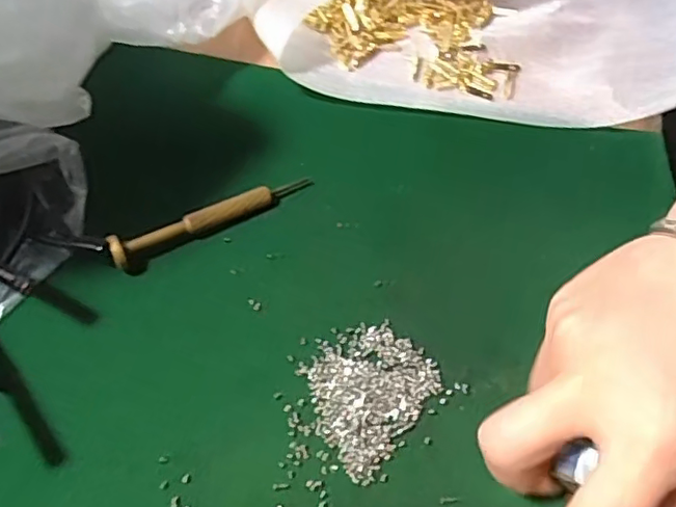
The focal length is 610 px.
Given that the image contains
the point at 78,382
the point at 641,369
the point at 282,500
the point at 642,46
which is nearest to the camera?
the point at 641,369

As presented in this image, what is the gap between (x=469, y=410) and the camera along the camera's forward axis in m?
0.24

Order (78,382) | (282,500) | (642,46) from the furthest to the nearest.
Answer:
(642,46) > (78,382) > (282,500)

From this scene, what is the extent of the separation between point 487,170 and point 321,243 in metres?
0.09

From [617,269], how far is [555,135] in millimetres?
133

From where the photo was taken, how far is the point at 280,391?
24.0 centimetres

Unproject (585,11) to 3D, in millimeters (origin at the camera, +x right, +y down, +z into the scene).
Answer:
(140, -137, 346)

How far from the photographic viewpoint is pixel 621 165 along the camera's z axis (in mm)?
303

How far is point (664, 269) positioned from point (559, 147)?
13.6cm

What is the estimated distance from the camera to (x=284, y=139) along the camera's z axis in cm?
30.6

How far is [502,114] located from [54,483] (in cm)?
26.5

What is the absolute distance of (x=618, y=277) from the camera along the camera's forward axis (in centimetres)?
19.9

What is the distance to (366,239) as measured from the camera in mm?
280

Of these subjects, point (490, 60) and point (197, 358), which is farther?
point (490, 60)

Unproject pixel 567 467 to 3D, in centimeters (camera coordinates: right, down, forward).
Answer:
(7.5, 7.0, 20.0)

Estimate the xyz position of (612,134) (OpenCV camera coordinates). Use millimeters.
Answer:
(141, -61, 313)

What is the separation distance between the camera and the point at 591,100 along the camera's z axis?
1.050 feet

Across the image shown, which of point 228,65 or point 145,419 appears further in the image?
point 228,65

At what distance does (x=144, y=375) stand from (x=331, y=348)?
76 mm

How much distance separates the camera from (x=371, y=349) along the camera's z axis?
25.0cm

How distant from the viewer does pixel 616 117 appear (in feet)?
1.02

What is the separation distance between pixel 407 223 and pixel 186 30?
14.6 centimetres
